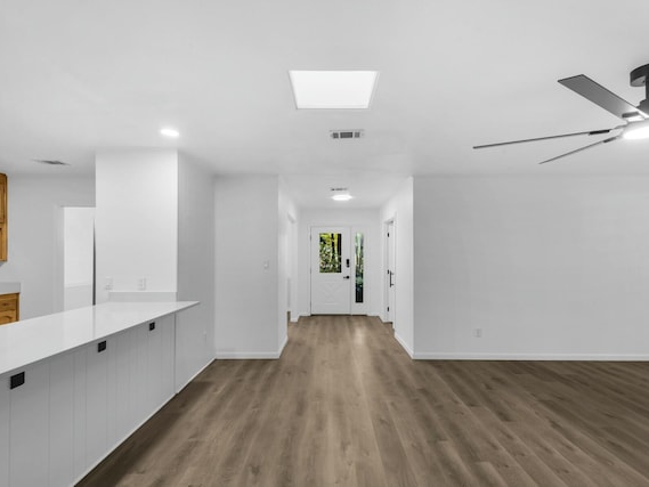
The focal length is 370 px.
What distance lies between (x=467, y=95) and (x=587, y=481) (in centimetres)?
249

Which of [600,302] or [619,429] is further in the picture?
[600,302]

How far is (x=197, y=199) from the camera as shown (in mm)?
4197

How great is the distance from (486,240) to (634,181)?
6.88 feet

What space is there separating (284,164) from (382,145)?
48.5 inches

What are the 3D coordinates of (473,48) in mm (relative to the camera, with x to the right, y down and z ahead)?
(748, -975, 1810)

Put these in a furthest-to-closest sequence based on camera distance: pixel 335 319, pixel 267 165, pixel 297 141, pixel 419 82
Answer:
pixel 335 319 > pixel 267 165 > pixel 297 141 > pixel 419 82

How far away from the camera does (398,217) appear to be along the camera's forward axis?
19.4 feet

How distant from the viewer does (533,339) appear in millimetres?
4728

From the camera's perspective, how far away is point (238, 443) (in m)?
2.67

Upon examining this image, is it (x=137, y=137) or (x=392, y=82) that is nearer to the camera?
(x=392, y=82)

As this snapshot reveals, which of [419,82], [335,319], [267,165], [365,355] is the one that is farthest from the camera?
[335,319]

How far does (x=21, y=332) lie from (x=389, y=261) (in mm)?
6063

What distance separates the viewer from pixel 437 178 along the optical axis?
481 centimetres

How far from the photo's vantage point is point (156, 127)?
2960 mm

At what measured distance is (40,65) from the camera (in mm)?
2043

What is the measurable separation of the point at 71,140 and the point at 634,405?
5.65m

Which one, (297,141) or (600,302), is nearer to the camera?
(297,141)

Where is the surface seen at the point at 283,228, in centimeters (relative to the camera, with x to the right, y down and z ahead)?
(-60, -22, 541)

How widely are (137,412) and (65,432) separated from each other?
814 mm

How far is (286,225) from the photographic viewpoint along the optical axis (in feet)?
19.7

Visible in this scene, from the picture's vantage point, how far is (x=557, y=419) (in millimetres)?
3006

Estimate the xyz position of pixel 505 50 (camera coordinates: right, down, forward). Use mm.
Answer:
(917, -974, 1825)
